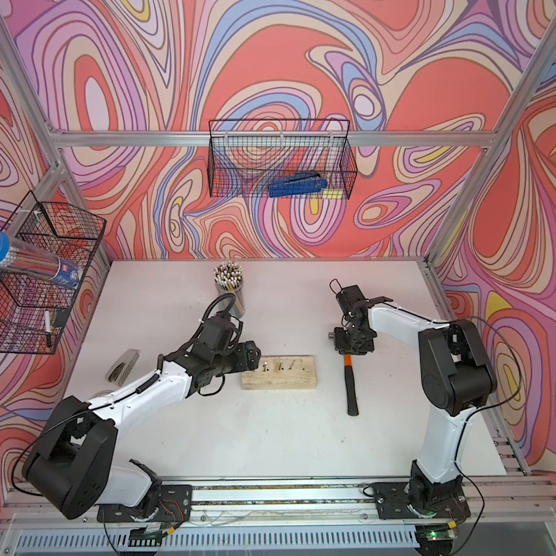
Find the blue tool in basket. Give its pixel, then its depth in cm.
(313, 182), 87.9 cm
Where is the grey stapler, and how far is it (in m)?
(119, 369), 0.926 m
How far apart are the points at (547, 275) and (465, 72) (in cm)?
51.5
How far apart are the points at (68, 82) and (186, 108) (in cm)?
28.0
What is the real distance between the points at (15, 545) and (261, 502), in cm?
51.7
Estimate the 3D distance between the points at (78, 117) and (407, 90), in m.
0.839
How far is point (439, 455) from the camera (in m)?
0.608
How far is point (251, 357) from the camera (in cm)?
78.5
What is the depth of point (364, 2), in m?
0.727
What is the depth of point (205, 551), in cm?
69.3
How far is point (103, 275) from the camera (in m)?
1.230
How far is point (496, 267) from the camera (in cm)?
93.5
